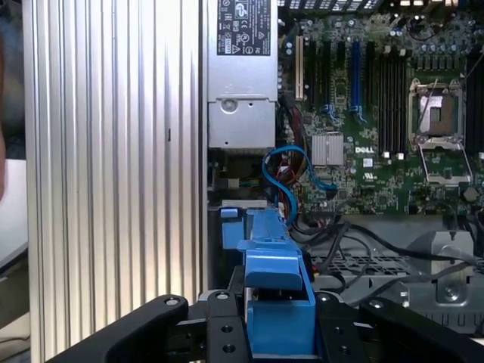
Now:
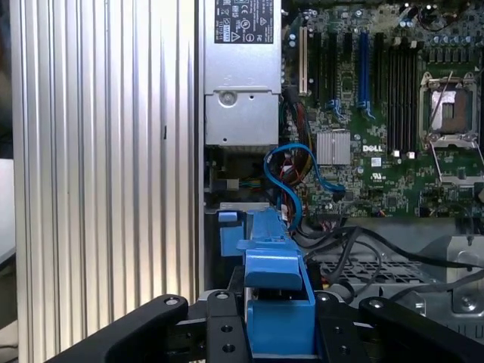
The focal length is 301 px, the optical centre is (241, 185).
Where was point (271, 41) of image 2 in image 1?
[268, 54]
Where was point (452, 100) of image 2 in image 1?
[439, 105]
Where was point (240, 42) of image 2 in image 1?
[240, 54]
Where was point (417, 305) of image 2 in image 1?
[401, 293]
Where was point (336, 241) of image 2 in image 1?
[328, 235]
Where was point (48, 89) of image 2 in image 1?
[59, 94]
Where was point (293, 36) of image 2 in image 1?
[289, 44]
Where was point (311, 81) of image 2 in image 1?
[306, 86]
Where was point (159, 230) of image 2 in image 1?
[163, 226]
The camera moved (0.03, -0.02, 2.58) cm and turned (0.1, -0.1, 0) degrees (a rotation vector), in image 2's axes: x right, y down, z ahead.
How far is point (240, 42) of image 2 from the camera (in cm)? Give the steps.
In image 1: (240, 54)
Lens distortion: small
Without the rotation = (240, 54) rotated by (-0.1, 0.1, 0) degrees = (241, 55)
Shift in y = 55 - 42 = 13 px
Pixels from centre = 55 - 185 = -130 px
Depth = (focal length * move down - pixels from centre * move ahead) / shift = (301 * (-0.02) - (-130) * 2.58) / 13 = (-6.02 - (-335.4)) / 13 = 329.38 / 13 = 25.3 cm
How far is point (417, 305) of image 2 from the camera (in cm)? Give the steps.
In image 1: (401, 293)
Lens distortion: small
Without the rotation = (401, 293) rotated by (-0.1, 0.1, 0) degrees = (402, 294)
Shift in x = 402 - 417 = -15 px
Pixels from centre = 402 - 241 = 161 px
Depth = (focal length * move right - pixels from centre * move ahead) / shift = (301 * 0.03 - 161 * 2.58) / (-15) = (9.03 - 415.38) / (-15) = -406.35 / (-15) = 27.1 cm
